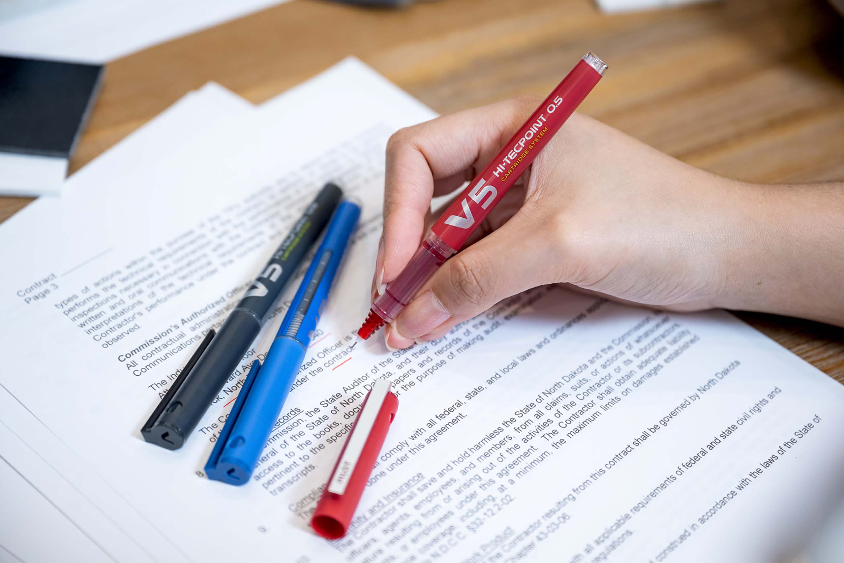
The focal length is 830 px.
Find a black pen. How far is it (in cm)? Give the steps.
Position in the image: (234, 332)
Edge pixels: (156, 444), (336, 186)
Apparent size = sqrt((336 - 156)^2 + (444 - 186)^2) = 315 px
Actual size: about 11.6 cm
Distance = focal length * actual size / apparent size = 830 * 11.6 / 315 = 30.6 cm
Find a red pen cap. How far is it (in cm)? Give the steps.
Position in the image: (354, 463)
Edge pixels: (324, 536), (388, 381)
Apparent size = sqrt((388 - 324)^2 + (536 - 381)^2) = 168 px
Actual size: about 5.6 cm
Distance = focal length * actual size / apparent size = 830 * 5.6 / 168 = 27.7 cm
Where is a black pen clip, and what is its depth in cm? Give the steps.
Position in the image: (172, 391)
Edge pixels: (146, 441), (211, 329)
Apparent size = sqrt((211 - 146)^2 + (441 - 329)^2) = 129 px
Actual size: about 4.6 cm
Distance = focal length * actual size / apparent size = 830 * 4.6 / 129 = 29.6 cm
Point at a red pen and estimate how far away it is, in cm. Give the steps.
Position in the image: (484, 192)
Edge pixels: (360, 337), (598, 58)
Apparent size = sqrt((598 - 360)^2 + (337 - 58)^2) = 367 px
Actual size: about 13.7 cm
Distance = focal length * actual size / apparent size = 830 * 13.7 / 367 = 31.0 cm
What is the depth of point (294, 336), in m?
0.312
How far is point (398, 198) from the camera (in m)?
0.334
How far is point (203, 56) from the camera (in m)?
0.442
